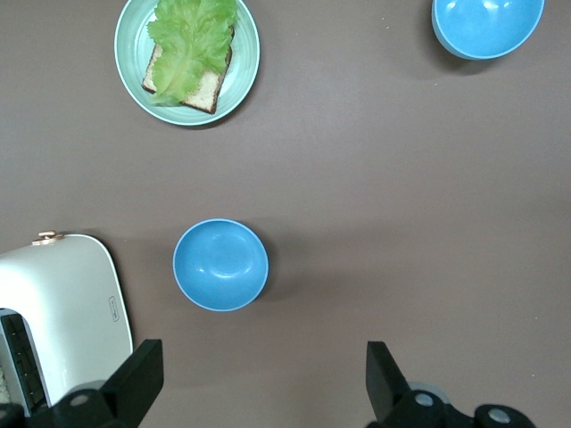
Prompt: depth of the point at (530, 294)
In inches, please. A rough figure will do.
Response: Approx. 21 inches.

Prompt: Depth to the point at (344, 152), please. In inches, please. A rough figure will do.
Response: Approx. 20 inches.

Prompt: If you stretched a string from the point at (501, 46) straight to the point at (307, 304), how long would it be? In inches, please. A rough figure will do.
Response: Approx. 18 inches.

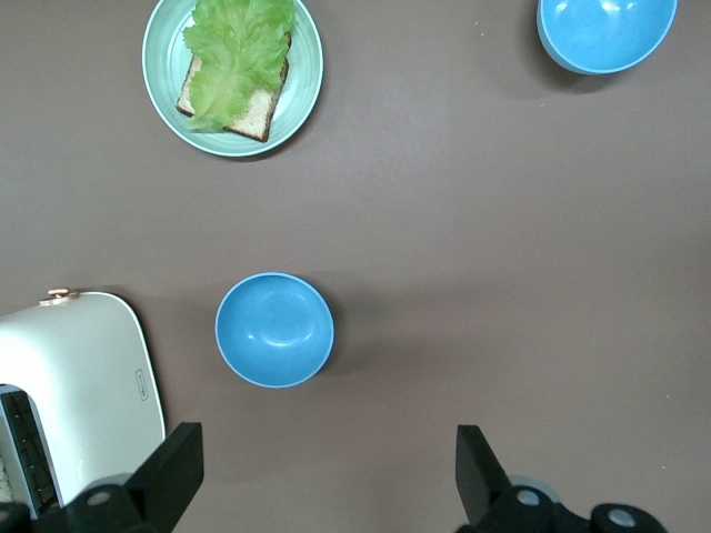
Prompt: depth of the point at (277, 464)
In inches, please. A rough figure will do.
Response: Approx. 22 inches.

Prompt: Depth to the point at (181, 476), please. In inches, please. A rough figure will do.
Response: Approx. 5 inches.

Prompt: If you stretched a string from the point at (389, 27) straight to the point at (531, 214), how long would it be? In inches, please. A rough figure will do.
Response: Approx. 11 inches.

